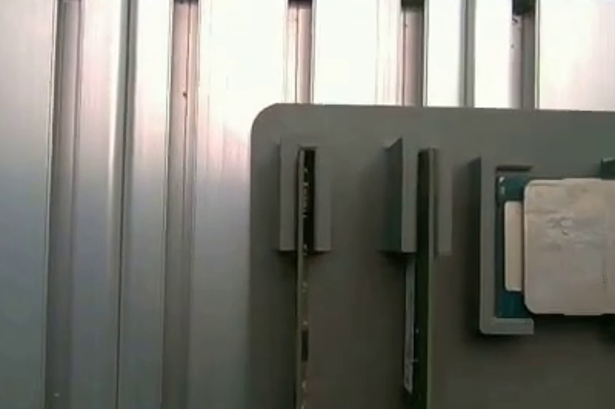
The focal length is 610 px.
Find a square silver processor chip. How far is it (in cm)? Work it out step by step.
Pixel: (588, 234)
Endpoints: (587, 179), (587, 314)
Size in the image = 314 - 179 = 135 px
Actual size ≈ 4.3 cm
Depth = focal length * actual size / size in the image = 610 * 4.3 / 135 = 19.4 cm
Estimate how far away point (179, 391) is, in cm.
20.6
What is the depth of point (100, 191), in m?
0.21
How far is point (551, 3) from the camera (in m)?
0.21
